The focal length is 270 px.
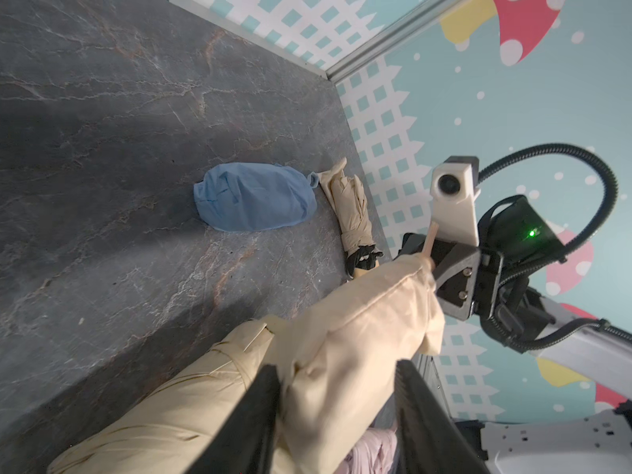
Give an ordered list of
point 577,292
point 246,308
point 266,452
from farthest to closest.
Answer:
point 577,292 → point 246,308 → point 266,452

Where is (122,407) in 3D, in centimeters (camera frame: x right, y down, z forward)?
(-12.9, 10.7, 18.9)

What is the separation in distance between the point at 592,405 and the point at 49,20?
1075 mm

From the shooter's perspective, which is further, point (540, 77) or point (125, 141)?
point (540, 77)

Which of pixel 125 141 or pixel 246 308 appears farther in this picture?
pixel 246 308

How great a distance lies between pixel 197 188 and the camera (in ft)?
0.865

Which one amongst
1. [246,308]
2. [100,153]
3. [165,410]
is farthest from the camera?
[246,308]

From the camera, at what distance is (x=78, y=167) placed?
0.201 metres

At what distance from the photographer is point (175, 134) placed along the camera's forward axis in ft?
0.883

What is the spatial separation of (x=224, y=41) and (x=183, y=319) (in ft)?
1.110

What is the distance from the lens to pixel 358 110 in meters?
0.695

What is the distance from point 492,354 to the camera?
0.679 m

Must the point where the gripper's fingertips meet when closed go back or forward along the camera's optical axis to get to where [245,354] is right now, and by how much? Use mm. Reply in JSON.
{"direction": "forward", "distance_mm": 117}

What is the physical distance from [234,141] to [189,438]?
280 mm

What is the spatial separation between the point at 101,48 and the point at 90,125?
0.071 meters

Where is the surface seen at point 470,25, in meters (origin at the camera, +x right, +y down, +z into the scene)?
(0.330, -0.422, 0.531)

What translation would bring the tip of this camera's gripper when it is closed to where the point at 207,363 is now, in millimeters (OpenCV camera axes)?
(-85, 38, 105)

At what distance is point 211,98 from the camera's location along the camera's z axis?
0.318m

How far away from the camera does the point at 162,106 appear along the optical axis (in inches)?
10.46

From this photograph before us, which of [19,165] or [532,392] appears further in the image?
[532,392]

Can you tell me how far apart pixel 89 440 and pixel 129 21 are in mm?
317

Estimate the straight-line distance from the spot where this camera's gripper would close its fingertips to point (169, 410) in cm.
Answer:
13.1

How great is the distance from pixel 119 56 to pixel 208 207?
143 millimetres

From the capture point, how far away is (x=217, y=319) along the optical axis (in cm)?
25.9

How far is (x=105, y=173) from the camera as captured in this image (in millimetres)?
214

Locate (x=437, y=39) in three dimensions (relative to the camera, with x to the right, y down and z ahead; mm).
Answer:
(274, -416, 567)

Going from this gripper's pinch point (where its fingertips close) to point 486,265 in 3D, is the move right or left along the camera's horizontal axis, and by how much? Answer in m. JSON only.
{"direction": "right", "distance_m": 0.154}
